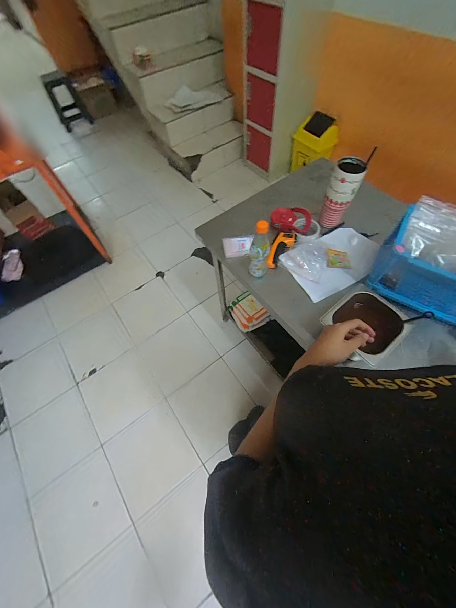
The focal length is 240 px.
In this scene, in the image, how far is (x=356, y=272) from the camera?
796 mm

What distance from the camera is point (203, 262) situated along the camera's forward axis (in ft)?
6.295

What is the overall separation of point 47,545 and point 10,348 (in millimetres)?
1179

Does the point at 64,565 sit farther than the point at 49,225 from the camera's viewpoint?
No

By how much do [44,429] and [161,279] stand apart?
3.760 ft

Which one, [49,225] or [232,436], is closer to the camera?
[232,436]

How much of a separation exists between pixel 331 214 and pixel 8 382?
6.850 feet

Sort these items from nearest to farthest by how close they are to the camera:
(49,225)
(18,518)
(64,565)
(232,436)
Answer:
(232,436)
(64,565)
(18,518)
(49,225)

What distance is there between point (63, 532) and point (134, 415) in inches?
23.32

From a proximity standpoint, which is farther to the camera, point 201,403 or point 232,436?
point 201,403

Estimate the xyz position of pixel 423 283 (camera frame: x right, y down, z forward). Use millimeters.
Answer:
(571, -61, 706)

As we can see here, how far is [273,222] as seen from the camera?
86.5 cm

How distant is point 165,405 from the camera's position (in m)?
1.509

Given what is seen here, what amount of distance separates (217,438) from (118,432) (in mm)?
591

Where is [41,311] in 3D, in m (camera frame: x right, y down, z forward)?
(-1.377, 0.057, 1.786)

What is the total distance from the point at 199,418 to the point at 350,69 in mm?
1794

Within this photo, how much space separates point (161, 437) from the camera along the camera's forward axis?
1.434 meters

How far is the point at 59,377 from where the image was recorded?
155.3cm

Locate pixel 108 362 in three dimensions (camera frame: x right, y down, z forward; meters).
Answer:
(-0.788, 0.388, 1.596)

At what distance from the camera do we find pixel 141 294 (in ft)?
5.682

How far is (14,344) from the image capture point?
169.5 cm

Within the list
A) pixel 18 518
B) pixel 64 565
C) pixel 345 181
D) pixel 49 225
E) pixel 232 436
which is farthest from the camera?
pixel 49 225

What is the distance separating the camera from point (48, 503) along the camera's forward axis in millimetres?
1255
